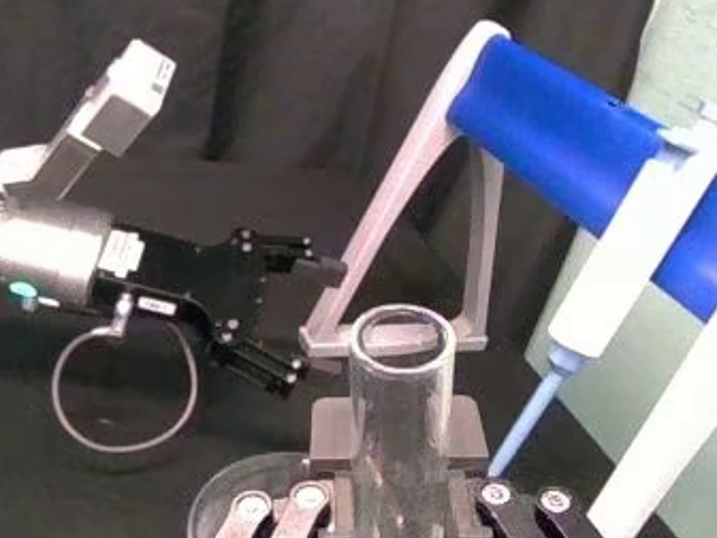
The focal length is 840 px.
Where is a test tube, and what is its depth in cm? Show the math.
Pixel: (402, 340)
Endpoints: (353, 450), (444, 450)
Size in pixels = 444 − 353 = 91 px
Physical size ≈ 1.7 cm
Distance = focal length × physical size / size in pixels = 840 × 1.7 / 91 = 15.7 cm
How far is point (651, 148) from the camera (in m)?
0.449
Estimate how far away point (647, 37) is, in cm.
103.7
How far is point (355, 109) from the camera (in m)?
1.014
